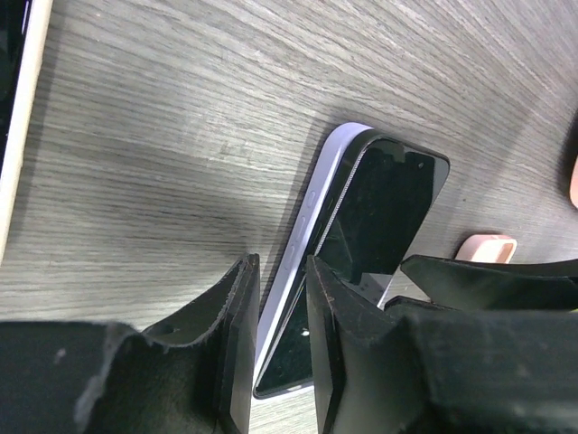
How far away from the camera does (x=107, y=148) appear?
0.344ft

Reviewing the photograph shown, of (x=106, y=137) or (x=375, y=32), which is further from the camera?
(x=375, y=32)

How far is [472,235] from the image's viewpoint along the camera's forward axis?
274mm

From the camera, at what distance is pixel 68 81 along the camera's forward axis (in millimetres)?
93

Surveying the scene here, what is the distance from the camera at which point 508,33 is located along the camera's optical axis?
191mm

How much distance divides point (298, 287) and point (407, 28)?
12.2 centimetres

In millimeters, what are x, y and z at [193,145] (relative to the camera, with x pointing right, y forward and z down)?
(-32, 119, -25)

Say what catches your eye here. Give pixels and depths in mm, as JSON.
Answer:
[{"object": "phone", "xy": [379, 208], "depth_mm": 161}]

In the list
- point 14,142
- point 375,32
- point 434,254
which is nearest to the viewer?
point 14,142

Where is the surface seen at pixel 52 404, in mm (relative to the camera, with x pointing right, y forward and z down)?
(-20, 29, 15)

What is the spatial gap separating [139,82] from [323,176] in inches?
2.93

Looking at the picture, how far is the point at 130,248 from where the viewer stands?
0.400 feet

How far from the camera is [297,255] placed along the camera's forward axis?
0.153 m

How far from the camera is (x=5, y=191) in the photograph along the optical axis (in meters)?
0.084

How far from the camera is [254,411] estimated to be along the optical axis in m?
0.208

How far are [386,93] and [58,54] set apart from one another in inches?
4.93

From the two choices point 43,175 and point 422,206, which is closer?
point 43,175

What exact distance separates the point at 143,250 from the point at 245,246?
1.65 inches
